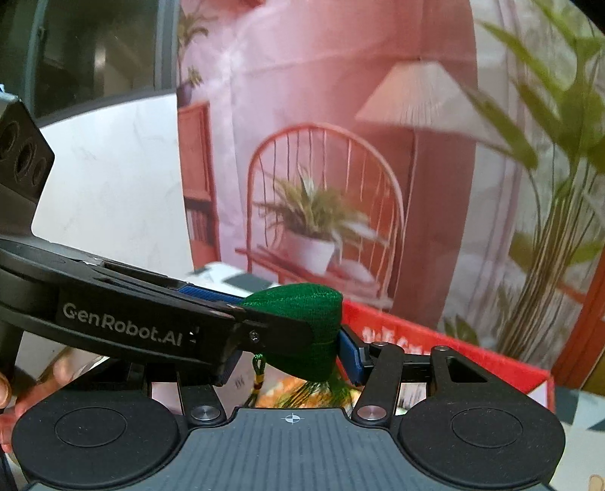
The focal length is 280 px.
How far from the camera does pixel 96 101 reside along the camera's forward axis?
865 mm

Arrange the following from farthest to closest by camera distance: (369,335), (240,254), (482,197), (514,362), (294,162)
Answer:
(240,254)
(294,162)
(482,197)
(369,335)
(514,362)

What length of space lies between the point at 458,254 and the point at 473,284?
0.07 metres

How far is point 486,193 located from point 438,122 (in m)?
0.14

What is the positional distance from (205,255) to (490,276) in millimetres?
866

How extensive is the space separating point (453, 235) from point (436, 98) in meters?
0.24

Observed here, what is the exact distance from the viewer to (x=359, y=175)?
52.1 centimetres

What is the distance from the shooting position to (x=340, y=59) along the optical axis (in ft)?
1.43

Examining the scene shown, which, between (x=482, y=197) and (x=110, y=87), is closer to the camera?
(x=482, y=197)

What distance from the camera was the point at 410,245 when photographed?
505 mm

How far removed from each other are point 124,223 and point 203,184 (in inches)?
19.40

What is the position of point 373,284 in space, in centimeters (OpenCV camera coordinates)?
(18.4, 4.4, 59.0)

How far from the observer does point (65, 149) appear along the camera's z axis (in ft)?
2.75

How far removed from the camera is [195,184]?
2.842 ft

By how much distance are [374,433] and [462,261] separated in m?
0.50

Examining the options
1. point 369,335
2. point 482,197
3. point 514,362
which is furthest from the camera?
point 482,197

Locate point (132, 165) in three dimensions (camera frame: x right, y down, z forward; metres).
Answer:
(-0.637, -0.401, 0.980)

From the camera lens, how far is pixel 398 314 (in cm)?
57.3

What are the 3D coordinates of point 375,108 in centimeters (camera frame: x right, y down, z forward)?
(16.0, -28.4, 44.4)

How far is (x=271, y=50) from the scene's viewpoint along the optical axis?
0.52 meters

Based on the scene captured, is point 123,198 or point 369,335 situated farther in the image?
point 123,198

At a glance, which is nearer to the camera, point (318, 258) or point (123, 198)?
point (318, 258)

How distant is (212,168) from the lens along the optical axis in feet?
2.57
